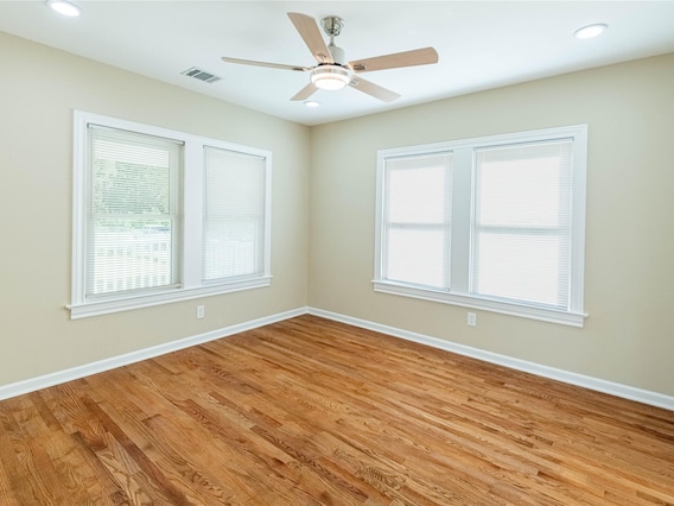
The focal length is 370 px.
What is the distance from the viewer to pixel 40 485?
6.18 feet

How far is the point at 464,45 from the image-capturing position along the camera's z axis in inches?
109

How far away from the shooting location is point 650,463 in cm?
220

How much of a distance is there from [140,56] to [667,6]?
3727 mm

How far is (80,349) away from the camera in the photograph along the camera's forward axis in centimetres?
315

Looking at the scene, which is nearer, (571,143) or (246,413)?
(246,413)

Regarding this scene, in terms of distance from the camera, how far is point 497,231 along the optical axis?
3.71m

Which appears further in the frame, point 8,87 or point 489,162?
point 489,162

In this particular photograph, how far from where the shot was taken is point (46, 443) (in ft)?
7.27

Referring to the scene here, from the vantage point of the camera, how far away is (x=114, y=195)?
333 cm

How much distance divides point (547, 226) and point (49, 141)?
171 inches

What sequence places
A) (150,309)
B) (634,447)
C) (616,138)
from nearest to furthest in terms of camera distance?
(634,447)
(616,138)
(150,309)

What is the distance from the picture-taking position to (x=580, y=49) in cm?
279

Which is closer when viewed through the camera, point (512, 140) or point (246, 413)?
point (246, 413)

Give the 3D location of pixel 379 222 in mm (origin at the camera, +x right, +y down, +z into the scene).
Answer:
(524, -380, 4593)

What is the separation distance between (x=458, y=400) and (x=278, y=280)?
9.35 ft

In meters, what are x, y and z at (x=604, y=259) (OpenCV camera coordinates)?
(2.25, 0.05, 3.12)

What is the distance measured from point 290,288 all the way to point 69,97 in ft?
10.6

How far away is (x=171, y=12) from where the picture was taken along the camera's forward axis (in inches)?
93.9

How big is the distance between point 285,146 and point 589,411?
169 inches

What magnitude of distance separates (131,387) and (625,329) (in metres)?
4.09

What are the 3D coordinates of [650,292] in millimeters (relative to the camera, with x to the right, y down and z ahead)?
(2473, 313, 2937)

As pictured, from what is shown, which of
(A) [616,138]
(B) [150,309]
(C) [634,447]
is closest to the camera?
(C) [634,447]
